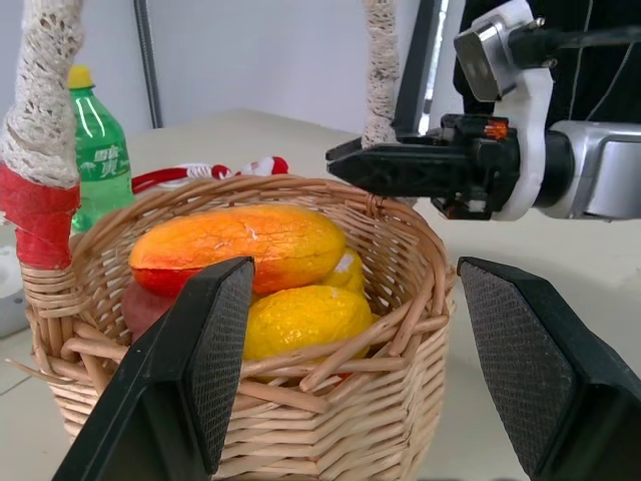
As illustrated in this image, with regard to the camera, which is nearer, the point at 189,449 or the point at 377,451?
the point at 189,449

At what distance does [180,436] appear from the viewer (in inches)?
2.50

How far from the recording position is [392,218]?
0.817 feet

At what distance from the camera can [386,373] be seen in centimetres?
13.6

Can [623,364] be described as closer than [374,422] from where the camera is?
Yes

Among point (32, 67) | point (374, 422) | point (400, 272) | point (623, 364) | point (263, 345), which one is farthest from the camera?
point (400, 272)

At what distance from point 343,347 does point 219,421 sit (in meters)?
0.063

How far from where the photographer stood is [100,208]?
1.165 ft

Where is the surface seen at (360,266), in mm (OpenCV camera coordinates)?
(26, 16, 262)

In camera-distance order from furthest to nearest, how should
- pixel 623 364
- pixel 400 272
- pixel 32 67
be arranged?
pixel 400 272 > pixel 32 67 > pixel 623 364

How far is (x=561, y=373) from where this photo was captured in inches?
2.46

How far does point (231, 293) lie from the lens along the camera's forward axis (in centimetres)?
8.7

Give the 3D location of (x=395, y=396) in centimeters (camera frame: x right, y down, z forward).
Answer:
(2.7, 5.6, 14.2)

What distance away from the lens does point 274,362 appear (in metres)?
0.126

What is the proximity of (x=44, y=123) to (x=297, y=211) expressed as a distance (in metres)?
0.123

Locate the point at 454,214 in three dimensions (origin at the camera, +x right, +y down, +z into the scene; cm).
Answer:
(7.3, -1.5, 21.5)

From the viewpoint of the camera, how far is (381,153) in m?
0.198

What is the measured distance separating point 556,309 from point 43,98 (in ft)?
0.446

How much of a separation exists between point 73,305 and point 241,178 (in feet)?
0.516

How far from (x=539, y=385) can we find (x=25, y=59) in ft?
0.467

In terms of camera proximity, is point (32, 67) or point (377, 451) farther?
point (377, 451)

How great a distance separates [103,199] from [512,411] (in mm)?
365

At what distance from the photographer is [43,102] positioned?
109 millimetres
